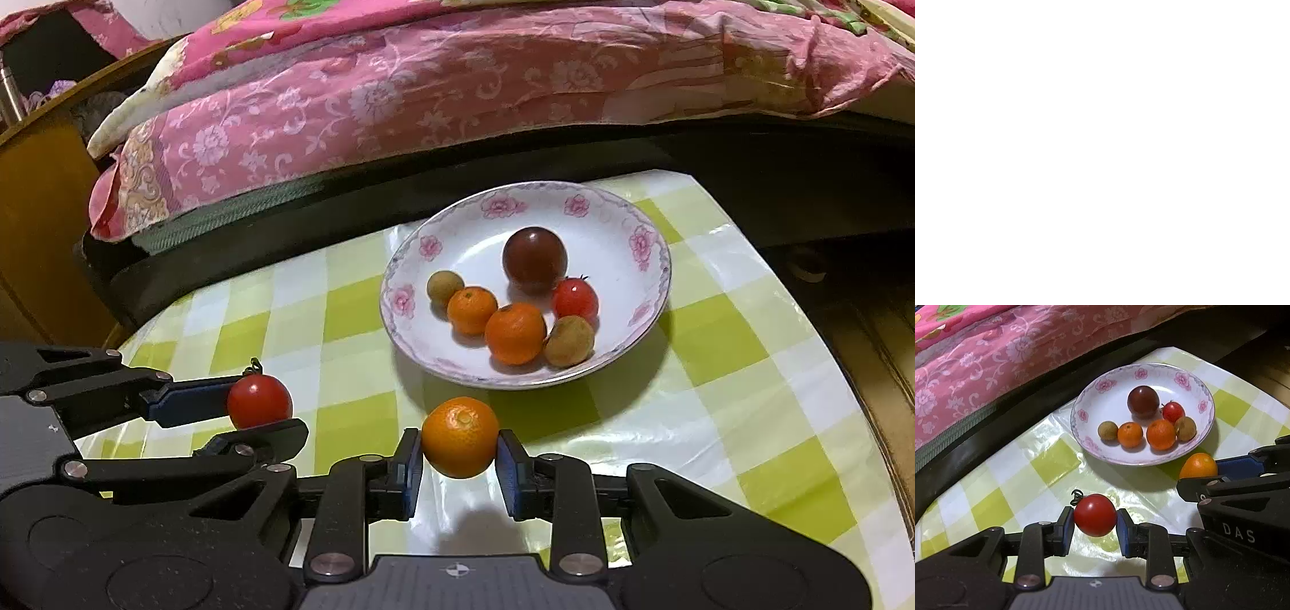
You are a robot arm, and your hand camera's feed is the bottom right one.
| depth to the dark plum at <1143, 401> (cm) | 27.4 |
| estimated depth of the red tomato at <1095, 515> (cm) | 13.9 |
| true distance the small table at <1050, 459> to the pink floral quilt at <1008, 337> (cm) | 18.6 |
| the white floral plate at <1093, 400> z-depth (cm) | 32.0 |
